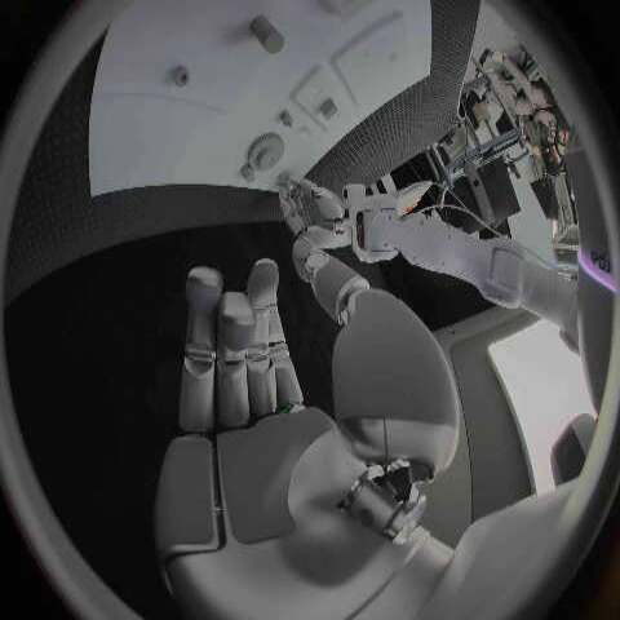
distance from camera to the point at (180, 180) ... 0.17 metres
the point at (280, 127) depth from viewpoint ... 0.20 metres
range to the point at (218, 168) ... 0.20 metres
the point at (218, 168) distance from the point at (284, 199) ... 0.14 metres
